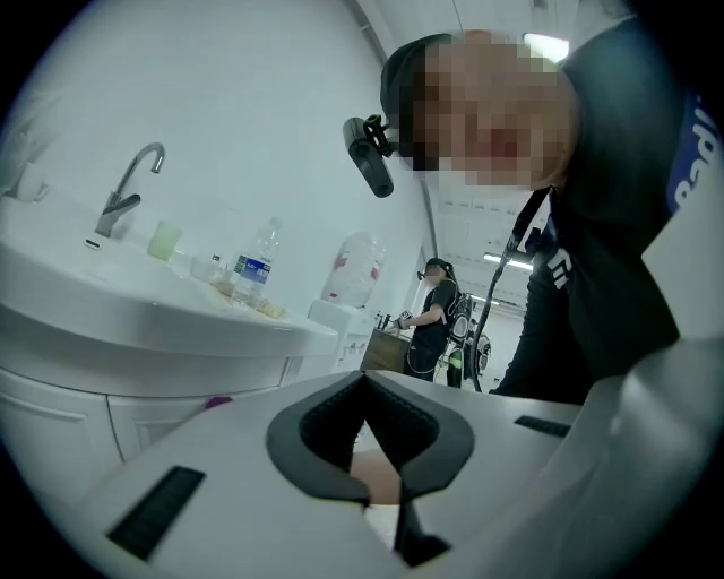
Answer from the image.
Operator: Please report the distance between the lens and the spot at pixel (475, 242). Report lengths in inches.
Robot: approx. 112.0 in
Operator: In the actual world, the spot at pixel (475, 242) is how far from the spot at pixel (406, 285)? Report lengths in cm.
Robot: approx. 179.5 cm
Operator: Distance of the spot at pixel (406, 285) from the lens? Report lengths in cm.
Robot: approx. 241.1 cm
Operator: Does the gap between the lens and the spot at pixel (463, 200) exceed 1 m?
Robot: yes
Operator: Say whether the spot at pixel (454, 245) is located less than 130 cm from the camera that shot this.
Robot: no
